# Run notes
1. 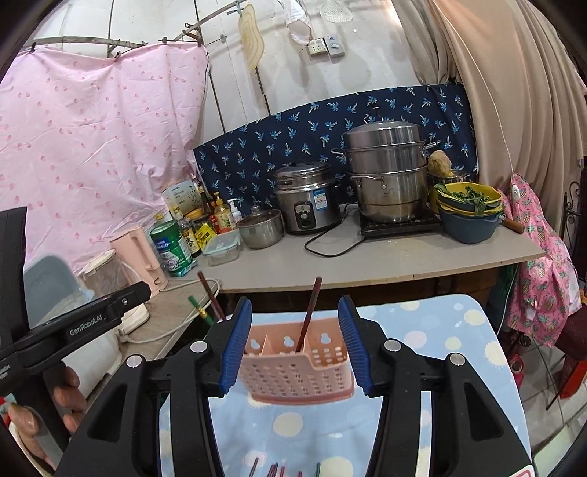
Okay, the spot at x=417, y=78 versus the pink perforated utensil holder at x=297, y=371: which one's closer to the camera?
The pink perforated utensil holder at x=297, y=371.
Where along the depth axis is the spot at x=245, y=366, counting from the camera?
296 millimetres.
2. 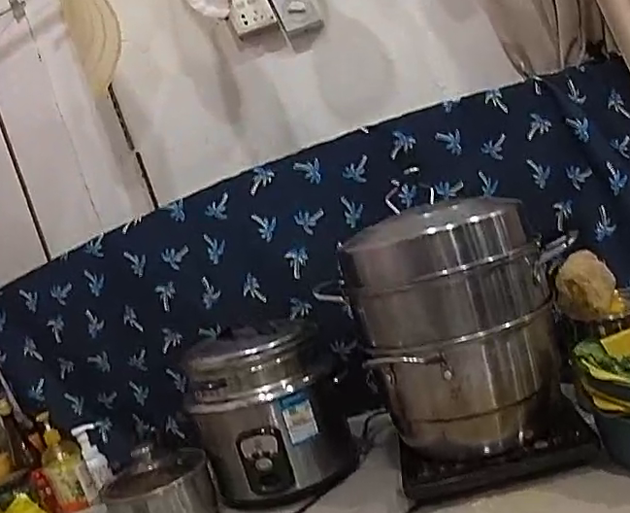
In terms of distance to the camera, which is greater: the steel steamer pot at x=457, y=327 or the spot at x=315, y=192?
The spot at x=315, y=192.
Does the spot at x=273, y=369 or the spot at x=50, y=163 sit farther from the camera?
The spot at x=50, y=163.
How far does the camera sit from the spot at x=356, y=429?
1131 millimetres.
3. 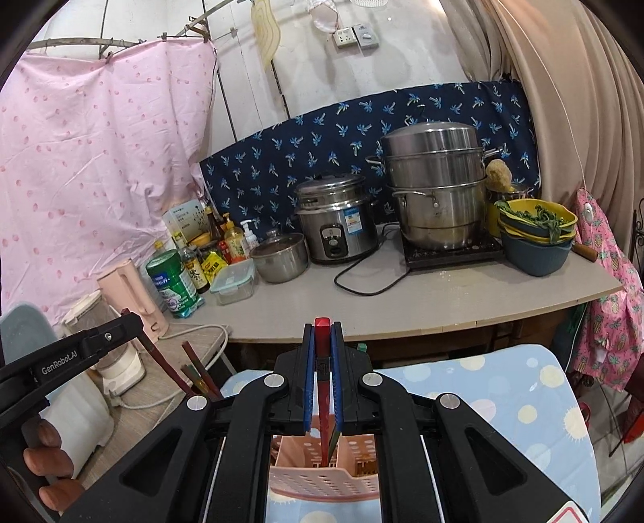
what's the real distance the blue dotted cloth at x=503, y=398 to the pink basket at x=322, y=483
296 millimetres.
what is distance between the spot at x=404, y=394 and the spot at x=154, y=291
893 millimetres.
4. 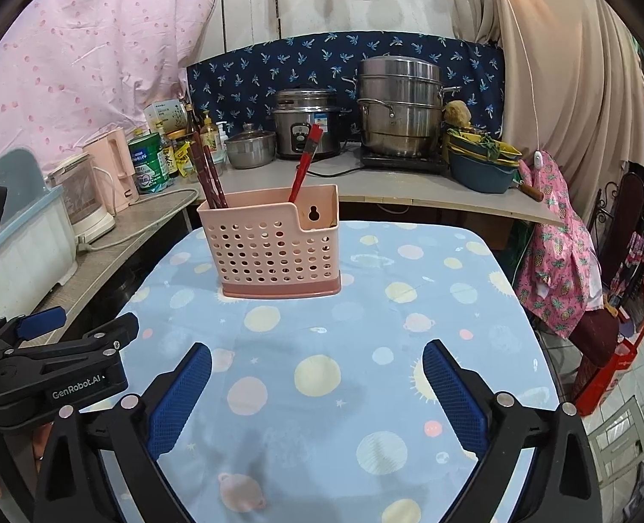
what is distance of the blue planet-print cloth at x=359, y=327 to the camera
329 millimetres.
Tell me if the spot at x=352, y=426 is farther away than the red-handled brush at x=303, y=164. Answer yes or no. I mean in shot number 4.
No.
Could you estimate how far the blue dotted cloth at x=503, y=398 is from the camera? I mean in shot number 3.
275 millimetres.
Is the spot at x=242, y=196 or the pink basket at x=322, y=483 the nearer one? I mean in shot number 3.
The pink basket at x=322, y=483.
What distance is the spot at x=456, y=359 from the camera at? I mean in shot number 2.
728 millimetres.
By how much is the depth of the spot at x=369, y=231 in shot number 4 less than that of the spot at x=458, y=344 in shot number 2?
196 millimetres.
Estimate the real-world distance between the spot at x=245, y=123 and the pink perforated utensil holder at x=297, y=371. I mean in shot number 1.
1198 millimetres.
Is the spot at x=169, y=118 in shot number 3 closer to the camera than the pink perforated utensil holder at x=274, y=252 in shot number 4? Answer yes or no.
No.
